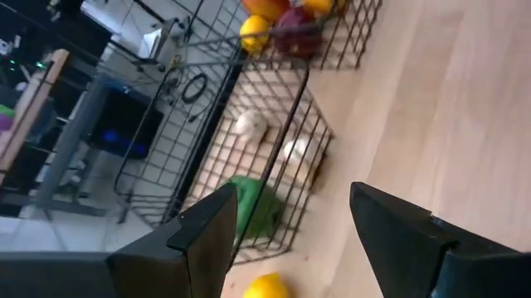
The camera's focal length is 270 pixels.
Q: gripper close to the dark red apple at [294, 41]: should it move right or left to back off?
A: left
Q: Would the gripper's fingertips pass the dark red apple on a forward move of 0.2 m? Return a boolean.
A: false
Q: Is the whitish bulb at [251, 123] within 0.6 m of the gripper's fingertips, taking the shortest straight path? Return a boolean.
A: true
